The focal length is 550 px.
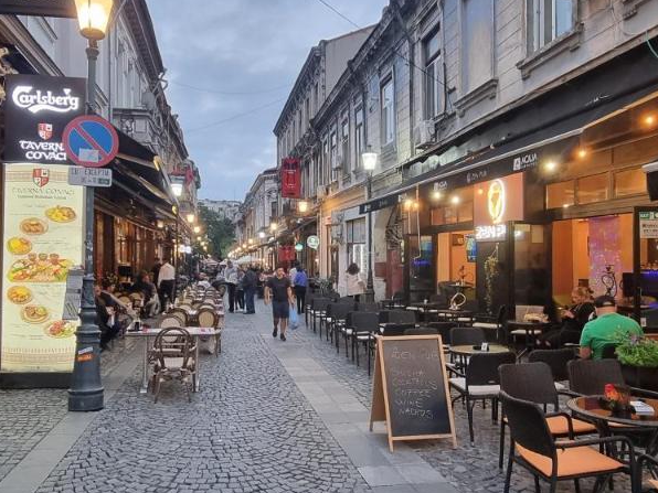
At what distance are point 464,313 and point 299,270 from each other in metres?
8.76

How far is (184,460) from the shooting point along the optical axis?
5368 mm

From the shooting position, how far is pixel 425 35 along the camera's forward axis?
53.3 feet

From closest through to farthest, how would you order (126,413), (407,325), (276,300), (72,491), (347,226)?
1. (72,491)
2. (126,413)
3. (407,325)
4. (276,300)
5. (347,226)

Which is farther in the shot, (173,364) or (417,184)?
(417,184)

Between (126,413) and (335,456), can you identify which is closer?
(335,456)

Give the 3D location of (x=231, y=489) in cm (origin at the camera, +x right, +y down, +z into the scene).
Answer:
(-85, 209, 469)

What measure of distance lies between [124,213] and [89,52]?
32.2 feet

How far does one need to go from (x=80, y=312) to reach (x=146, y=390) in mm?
1774

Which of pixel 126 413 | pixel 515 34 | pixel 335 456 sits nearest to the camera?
pixel 335 456

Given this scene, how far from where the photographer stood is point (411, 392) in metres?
6.09

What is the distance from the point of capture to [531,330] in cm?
990

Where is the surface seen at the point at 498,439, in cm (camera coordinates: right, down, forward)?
(187, 216, 624)

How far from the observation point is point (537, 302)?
11.2 m

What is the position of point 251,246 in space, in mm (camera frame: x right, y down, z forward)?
(-9483, 65, 66012)

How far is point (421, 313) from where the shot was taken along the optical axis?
1326 cm

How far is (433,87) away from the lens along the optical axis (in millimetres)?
15951

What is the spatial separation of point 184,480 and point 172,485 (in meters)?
0.14

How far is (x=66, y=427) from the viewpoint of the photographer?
636 cm

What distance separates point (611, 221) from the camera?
35.1ft

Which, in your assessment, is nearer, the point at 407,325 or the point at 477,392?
the point at 477,392

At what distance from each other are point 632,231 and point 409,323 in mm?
4081

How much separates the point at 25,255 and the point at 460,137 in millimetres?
9919
